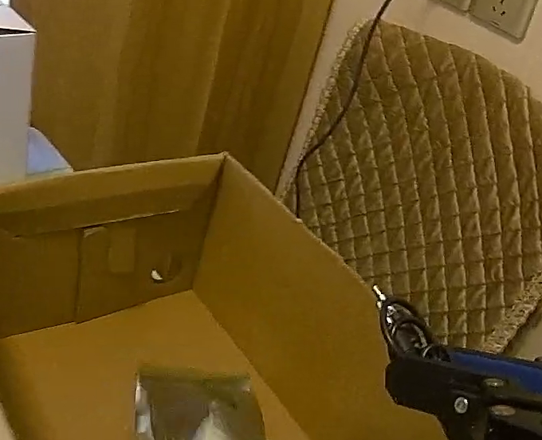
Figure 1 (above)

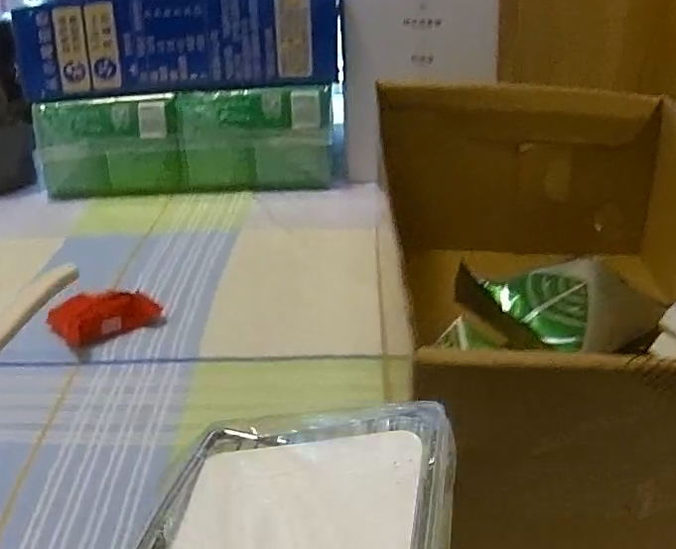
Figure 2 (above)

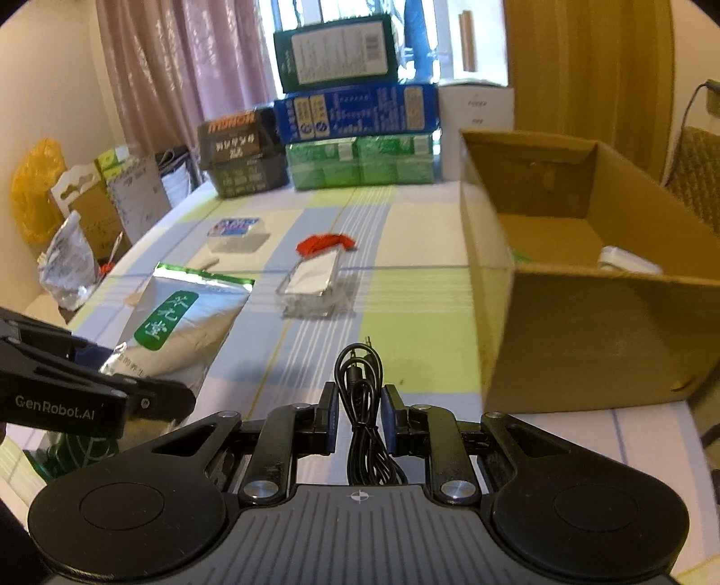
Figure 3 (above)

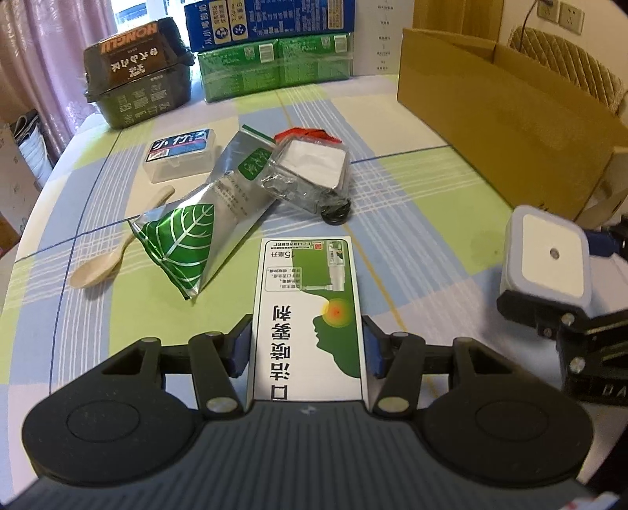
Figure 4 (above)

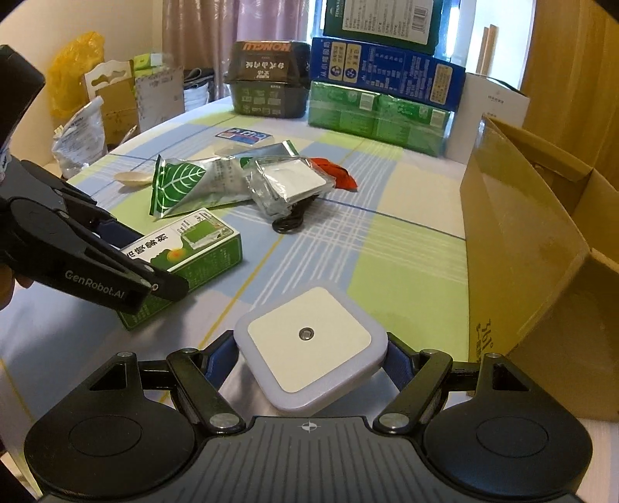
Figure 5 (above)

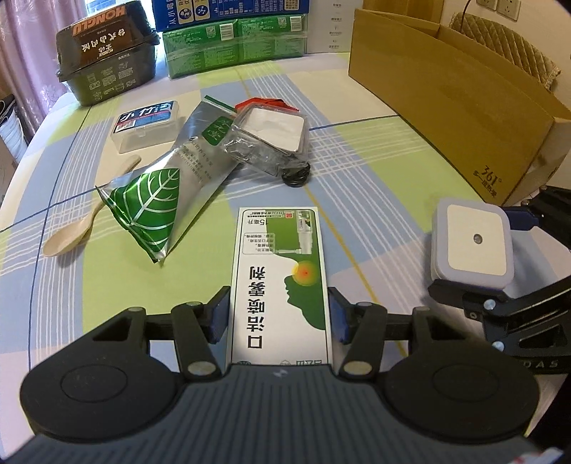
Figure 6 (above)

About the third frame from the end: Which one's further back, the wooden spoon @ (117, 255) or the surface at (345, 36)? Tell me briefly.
The surface at (345, 36), by depth.
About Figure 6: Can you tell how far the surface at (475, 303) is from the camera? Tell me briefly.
0.11 metres or so.
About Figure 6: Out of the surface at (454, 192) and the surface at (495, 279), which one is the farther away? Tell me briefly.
The surface at (454, 192).
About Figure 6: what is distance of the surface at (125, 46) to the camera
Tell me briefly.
Looks like 0.31 metres.
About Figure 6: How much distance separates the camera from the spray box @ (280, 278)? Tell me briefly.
Approximately 0.14 metres.
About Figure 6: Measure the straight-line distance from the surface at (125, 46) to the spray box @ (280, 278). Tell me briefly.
Best guess: 0.45 metres.
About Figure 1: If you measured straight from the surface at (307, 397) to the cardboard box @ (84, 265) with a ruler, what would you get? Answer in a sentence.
It's about 0.17 metres.
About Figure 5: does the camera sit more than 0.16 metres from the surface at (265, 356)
Nope
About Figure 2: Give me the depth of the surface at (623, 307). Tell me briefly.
0.39 metres.
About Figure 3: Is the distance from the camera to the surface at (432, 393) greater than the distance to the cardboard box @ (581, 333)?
Yep
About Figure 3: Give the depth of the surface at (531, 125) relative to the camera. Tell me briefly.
Looks like 0.60 metres.
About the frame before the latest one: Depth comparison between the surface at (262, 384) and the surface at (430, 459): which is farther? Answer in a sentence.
It's the surface at (262, 384).
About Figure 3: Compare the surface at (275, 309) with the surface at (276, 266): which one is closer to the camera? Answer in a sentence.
That's the surface at (275, 309).
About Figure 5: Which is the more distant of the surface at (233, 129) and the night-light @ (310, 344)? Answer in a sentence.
The farther one is the surface at (233, 129).
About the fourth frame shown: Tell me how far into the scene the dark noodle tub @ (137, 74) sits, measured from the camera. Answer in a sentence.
It's about 0.34 metres away.
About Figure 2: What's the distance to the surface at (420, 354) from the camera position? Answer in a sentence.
The depth is 0.20 metres.
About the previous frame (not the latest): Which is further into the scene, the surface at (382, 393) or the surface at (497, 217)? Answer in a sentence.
The farther one is the surface at (497, 217).
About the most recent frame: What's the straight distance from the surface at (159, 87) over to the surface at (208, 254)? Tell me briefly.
Around 0.36 metres.
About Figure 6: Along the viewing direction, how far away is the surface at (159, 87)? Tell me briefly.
0.38 metres or so.
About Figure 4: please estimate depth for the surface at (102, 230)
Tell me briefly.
About 0.26 metres from the camera.
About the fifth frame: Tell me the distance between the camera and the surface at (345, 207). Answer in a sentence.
I'd say 0.32 metres.
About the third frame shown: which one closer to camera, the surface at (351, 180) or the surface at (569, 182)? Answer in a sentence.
The surface at (569, 182) is nearer.
